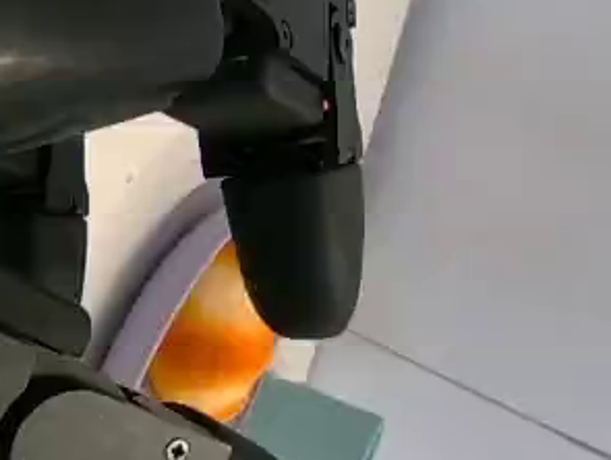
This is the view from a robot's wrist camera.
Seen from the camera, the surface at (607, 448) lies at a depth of 66.0 cm.
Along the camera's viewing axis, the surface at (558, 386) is 66.8 cm out.
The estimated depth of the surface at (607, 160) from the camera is 60.4 cm.
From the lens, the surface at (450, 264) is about 68.6 cm away.
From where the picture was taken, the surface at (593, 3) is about 58.2 cm away.
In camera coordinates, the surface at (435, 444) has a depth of 74.4 cm.
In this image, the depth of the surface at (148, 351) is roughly 32.2 cm.
